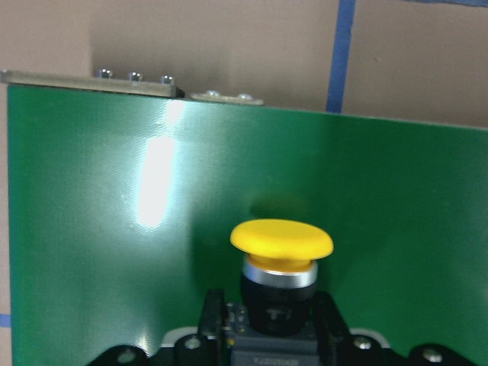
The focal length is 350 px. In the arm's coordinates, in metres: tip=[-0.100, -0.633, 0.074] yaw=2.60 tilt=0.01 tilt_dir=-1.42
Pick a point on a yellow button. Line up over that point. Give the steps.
Yellow button: pixel (278, 244)
Where the gripper would land: (273, 311)
Gap right in the picture ≈ 0.002 m
Gap up in the picture ≈ 0.036 m
Picture right, in the arm's axes = (cos(yaw), sin(yaw)) = (cos(2.60), sin(2.60)) = (-0.857, 0.516)
Picture up, in the arm's axes = (-sin(yaw), cos(yaw)) = (-0.516, -0.857)
Move = gap right × picture right + gap up × picture up = 0.002 × (-0.857, 0.516) + 0.036 × (-0.516, -0.857) = (-0.020, -0.030) m
Target = tip + move = (-0.100, -0.633) + (-0.020, -0.030) = (-0.120, -0.663) m
Distance to move = √((-0.020)² + (-0.030)²) = 0.036 m
Already lined up (within 0.02 m)? 0.036 ≥ 0.02, so no
